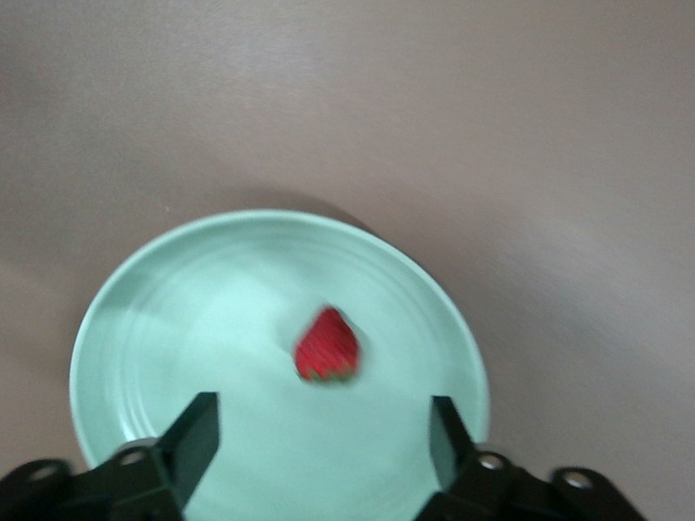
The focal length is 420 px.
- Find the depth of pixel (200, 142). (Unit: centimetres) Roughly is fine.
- 19 cm
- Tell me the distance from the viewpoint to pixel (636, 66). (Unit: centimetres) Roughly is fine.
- 18 cm
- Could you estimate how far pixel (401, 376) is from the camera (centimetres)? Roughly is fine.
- 21 cm
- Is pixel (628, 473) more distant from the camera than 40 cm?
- Nope
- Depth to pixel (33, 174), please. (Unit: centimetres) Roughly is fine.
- 20 cm
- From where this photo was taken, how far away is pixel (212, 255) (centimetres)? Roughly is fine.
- 19 cm
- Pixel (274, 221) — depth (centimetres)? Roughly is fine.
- 18 cm
